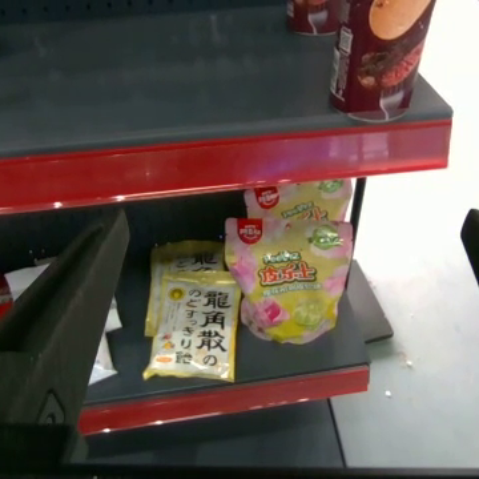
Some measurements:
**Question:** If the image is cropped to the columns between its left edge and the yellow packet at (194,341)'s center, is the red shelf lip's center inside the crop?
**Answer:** yes

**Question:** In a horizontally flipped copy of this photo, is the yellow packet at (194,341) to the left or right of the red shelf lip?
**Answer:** left

